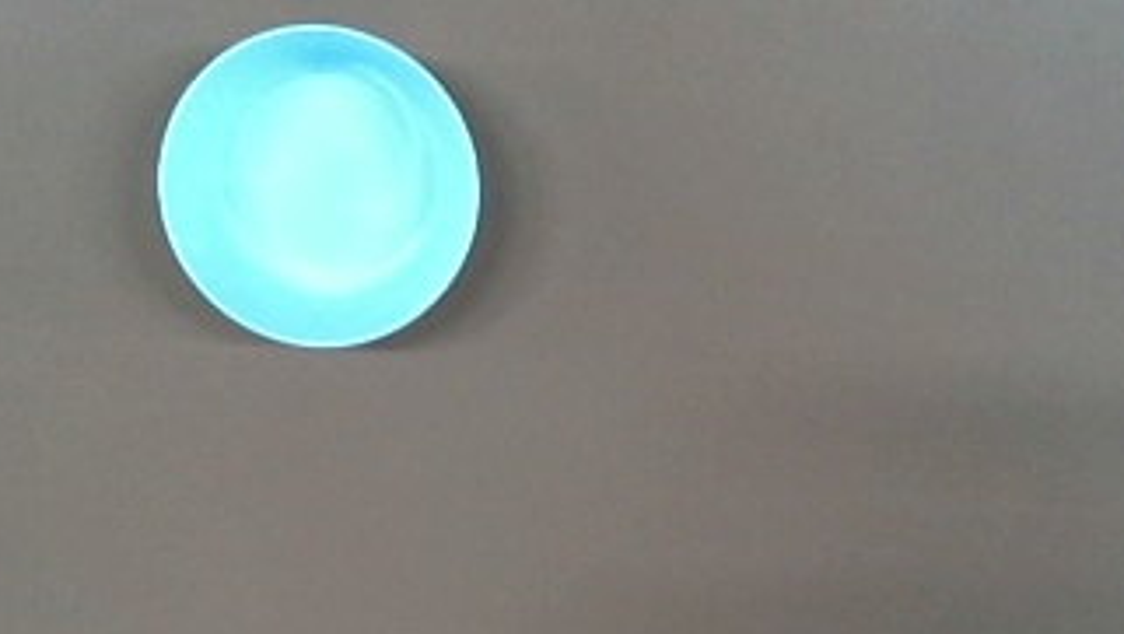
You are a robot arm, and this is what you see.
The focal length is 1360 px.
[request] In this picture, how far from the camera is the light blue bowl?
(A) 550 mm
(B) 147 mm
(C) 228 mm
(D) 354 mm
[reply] (A)
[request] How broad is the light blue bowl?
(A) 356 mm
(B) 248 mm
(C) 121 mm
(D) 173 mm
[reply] (C)
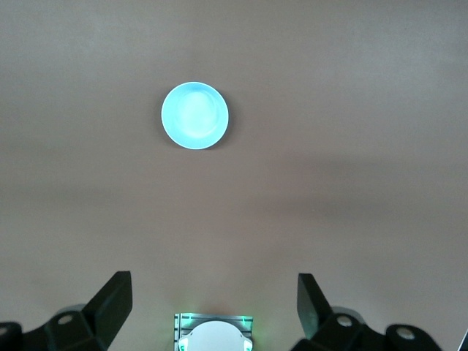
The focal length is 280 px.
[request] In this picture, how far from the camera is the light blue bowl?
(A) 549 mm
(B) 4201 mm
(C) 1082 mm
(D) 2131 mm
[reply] (A)
